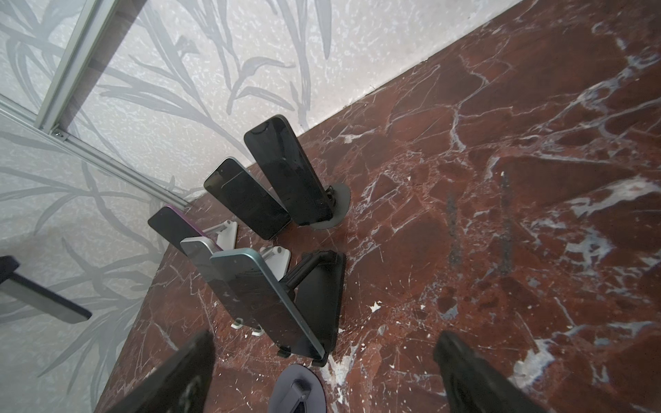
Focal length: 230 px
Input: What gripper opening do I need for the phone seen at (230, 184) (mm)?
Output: About 69 millimeters, judging by the image.
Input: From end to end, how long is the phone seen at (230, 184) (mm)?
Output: Probably 144 millimeters.
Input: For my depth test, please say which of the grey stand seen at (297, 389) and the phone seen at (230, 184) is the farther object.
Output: The phone is the more distant one.
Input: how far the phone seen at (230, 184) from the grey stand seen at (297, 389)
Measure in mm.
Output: About 286 millimeters, straight-line.
